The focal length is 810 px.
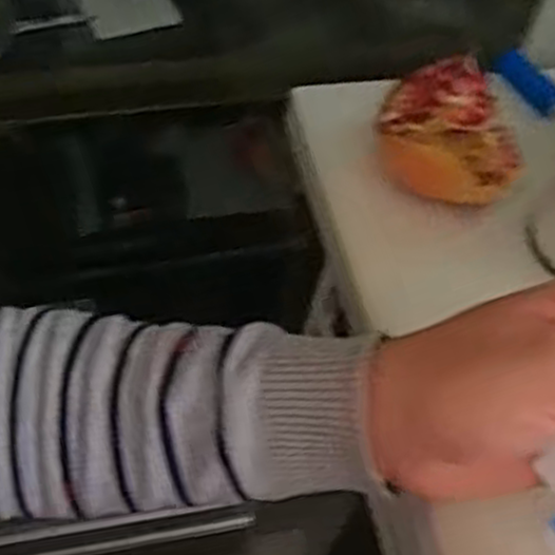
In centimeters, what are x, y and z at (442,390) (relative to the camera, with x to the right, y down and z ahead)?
(5.4, 3.8, 27.1)

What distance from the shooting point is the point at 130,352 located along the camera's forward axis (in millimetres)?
325

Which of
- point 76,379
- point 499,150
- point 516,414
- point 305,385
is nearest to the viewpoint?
point 516,414

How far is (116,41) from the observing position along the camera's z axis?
56.9 centimetres

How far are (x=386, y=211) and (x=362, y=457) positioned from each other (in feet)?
0.519

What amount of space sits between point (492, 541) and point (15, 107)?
0.382m

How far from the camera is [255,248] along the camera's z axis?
722mm

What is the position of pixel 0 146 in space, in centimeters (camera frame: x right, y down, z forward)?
(-24.9, -11.8, 72.6)

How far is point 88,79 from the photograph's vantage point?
52.0 centimetres

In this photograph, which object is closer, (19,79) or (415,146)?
(415,146)

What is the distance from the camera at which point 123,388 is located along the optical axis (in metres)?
0.321

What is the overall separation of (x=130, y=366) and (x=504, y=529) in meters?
0.161

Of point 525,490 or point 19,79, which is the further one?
point 19,79

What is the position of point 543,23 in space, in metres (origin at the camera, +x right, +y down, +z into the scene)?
(0.156, -0.149, 0.514)

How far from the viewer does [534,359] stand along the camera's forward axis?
0.861 feet

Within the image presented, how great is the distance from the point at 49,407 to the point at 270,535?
30.28 inches

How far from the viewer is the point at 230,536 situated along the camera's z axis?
40.91 inches

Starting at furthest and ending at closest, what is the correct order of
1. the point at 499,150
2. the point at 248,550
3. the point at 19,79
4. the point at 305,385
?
the point at 248,550, the point at 19,79, the point at 499,150, the point at 305,385

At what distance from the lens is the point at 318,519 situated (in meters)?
1.029

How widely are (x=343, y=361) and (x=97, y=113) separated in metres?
0.323

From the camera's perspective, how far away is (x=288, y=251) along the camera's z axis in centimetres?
73.0

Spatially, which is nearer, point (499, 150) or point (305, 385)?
point (305, 385)
